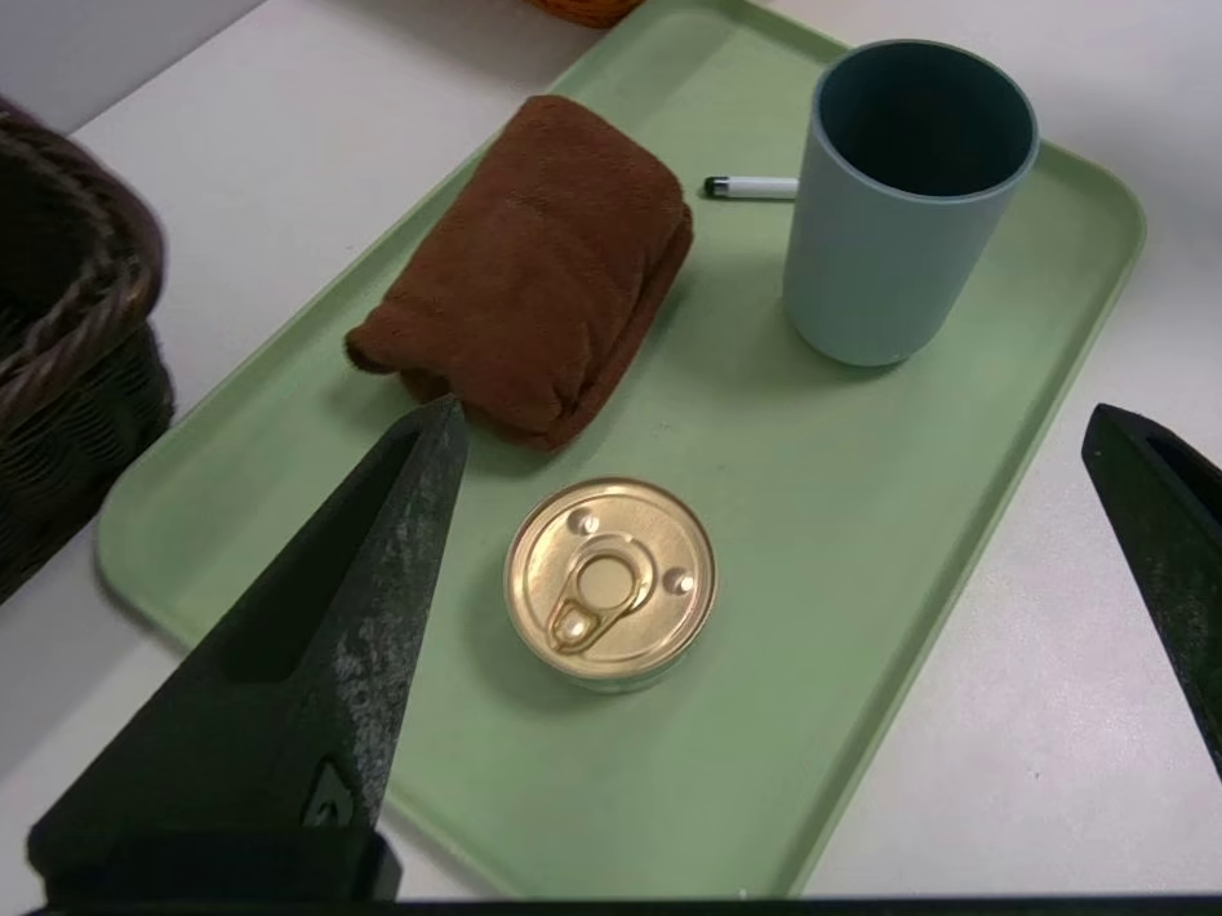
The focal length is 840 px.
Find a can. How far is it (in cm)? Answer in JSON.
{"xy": [612, 572], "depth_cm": 26.1}
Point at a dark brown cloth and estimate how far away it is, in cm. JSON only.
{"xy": [509, 324], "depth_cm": 27.1}
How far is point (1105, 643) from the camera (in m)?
0.29
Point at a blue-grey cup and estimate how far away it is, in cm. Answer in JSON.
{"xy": [921, 146], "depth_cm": 29.8}
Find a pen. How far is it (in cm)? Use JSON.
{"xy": [727, 189], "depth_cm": 36.8}
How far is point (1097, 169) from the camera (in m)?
0.38
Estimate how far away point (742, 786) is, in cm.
26.5
